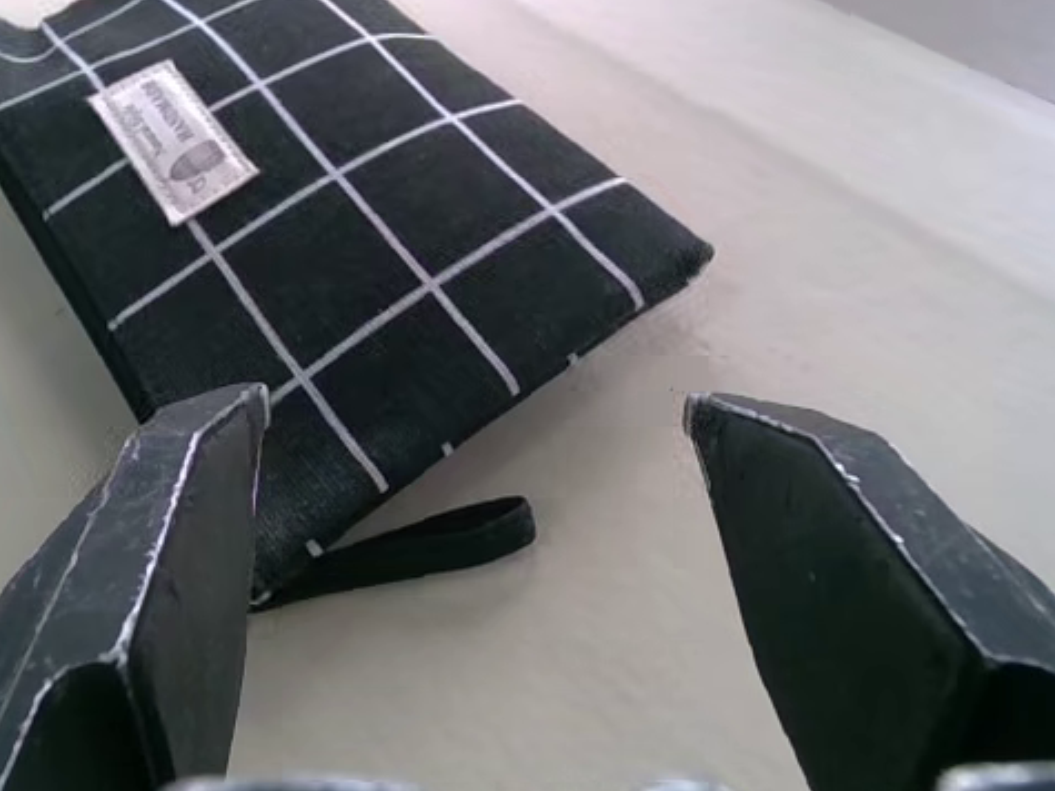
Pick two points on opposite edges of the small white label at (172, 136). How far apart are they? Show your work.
Actual span ≈ 2.3 cm
Opposite edges: (133, 163), (209, 112)
Span in pixels = √((209 - 133)² + (163 - 112)²) = 92 px
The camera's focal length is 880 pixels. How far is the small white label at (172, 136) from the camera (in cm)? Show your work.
Depth = focal length · actual span / span in pixels = 880 · 2.3 / 92 = 22.0 cm
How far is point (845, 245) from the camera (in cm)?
19.2
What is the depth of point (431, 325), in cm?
18.0
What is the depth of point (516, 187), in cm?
19.7
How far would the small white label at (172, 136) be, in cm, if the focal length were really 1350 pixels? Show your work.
Depth = focal length · actual span / span in pixels = 1350 · 2.3 / 92 = 33.7 cm
